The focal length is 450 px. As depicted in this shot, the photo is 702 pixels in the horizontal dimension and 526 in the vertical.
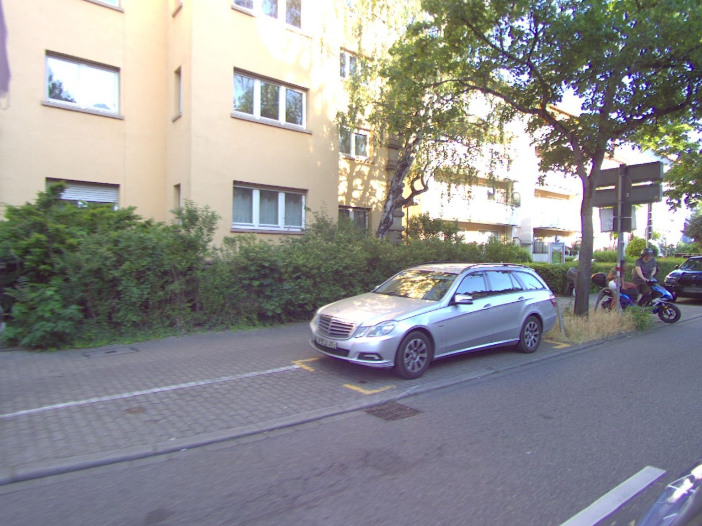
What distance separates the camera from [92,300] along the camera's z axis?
26.1 feet

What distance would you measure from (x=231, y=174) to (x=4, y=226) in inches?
222

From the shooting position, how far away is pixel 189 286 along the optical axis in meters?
9.18

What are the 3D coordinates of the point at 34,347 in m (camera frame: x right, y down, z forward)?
(-5.15, 1.33, 7.02)

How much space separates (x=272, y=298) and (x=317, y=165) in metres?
5.62

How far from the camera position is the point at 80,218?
8576mm

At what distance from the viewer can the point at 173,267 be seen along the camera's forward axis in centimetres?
891

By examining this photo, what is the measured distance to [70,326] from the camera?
7.13 metres

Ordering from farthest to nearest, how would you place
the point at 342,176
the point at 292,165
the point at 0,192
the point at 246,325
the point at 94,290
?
1. the point at 342,176
2. the point at 292,165
3. the point at 0,192
4. the point at 246,325
5. the point at 94,290

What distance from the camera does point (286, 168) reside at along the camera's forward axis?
13230 millimetres

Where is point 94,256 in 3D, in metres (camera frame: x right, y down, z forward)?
(-4.55, -0.10, 7.73)

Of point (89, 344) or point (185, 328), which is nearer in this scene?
point (89, 344)

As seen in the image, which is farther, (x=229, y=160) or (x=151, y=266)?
(x=229, y=160)

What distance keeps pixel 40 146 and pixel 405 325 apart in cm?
1034

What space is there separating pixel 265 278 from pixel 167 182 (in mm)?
5311

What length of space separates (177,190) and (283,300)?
199 inches

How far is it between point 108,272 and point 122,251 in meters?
0.59

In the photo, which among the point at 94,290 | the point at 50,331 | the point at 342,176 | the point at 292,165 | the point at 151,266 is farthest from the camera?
the point at 342,176

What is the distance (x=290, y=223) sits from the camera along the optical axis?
13.6 meters

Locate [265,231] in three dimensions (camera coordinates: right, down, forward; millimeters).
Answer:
(-2453, -878, 12778)

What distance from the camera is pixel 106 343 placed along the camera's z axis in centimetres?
763

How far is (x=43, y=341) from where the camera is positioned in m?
6.98
